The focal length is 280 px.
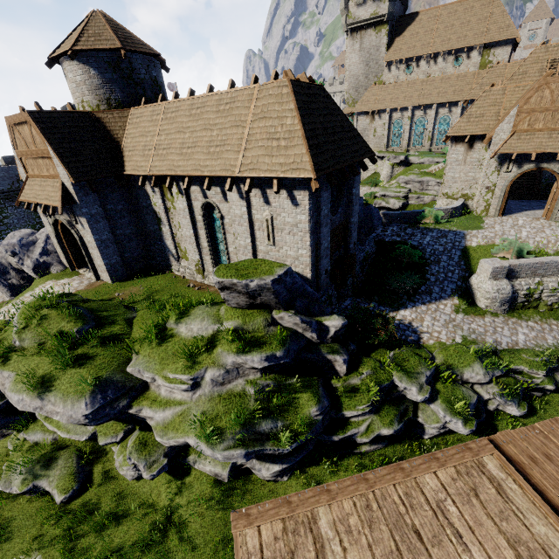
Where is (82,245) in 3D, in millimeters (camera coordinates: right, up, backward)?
(-11495, 1963, -16312)

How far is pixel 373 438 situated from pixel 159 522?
26.6ft

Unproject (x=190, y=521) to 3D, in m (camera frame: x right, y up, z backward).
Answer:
(-2.99, -8.13, -9.41)

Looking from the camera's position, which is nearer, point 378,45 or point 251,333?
point 251,333

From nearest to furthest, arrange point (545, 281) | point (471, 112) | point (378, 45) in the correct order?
point (545, 281) → point (471, 112) → point (378, 45)

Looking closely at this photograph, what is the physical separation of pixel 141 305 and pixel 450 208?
24344mm

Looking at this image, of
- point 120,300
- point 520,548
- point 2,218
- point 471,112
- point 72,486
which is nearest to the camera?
point 520,548

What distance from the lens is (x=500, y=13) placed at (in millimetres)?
33969

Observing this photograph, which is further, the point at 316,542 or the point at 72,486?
the point at 72,486

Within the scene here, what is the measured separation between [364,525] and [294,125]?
1130cm

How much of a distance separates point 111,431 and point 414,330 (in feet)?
46.2

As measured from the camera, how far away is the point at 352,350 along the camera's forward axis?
1169 centimetres

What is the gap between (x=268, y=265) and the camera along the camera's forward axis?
33.0 ft

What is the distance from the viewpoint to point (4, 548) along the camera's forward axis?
9.20 meters

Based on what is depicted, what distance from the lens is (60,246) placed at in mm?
18266

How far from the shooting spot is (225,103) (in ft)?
40.1

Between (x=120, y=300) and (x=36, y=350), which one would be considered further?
(x=120, y=300)

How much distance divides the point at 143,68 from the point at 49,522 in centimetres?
2165

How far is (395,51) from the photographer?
131 feet

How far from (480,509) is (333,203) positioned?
11815 millimetres

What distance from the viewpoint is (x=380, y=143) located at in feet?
142

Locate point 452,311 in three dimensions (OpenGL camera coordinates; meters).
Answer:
(9.63, -1.78, -15.60)

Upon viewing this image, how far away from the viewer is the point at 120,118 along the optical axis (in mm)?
15938
